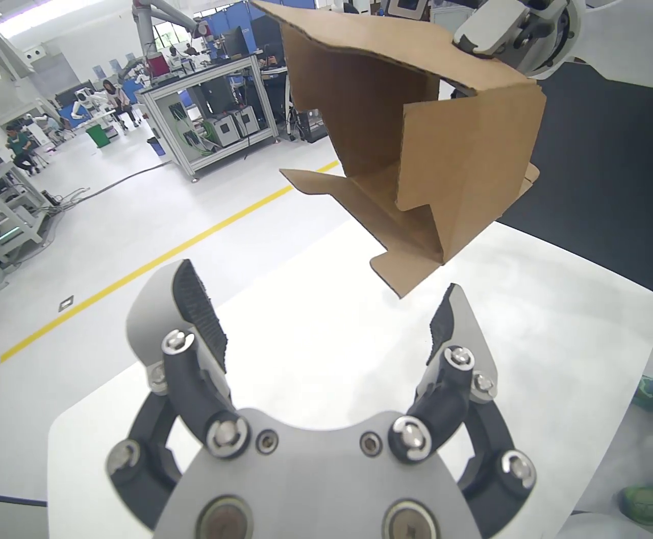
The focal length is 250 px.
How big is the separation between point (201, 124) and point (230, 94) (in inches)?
25.73

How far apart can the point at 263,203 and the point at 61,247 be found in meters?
2.400

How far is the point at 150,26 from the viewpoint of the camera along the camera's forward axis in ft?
6.950

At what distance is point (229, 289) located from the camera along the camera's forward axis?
5.093 feet

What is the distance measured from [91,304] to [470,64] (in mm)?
2467

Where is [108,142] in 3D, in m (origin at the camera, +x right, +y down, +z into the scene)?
(-5.293, -3.291, 5.760)

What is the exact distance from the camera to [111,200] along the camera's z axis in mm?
3027

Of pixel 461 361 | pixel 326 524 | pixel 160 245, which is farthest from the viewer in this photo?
pixel 160 245

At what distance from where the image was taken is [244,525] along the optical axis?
50 mm

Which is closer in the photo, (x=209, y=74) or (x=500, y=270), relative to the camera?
(x=500, y=270)

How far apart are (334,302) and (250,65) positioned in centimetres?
318.7

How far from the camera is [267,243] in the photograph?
5.813ft

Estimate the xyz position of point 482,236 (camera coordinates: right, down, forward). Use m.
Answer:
(0.360, -0.081, 0.525)

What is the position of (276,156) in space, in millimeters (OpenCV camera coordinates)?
(-490, -1350, 2799)

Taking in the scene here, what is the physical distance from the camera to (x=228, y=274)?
1.642 metres

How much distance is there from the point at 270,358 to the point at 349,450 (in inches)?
16.05

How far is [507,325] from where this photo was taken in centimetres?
38.9

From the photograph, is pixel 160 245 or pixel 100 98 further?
pixel 100 98

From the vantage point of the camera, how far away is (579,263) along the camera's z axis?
0.427m

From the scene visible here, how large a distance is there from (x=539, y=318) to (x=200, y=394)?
509mm

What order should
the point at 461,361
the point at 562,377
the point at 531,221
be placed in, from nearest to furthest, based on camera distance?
the point at 461,361 → the point at 562,377 → the point at 531,221

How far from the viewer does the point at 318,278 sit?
54.3 centimetres

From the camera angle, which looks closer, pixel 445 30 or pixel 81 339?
pixel 445 30
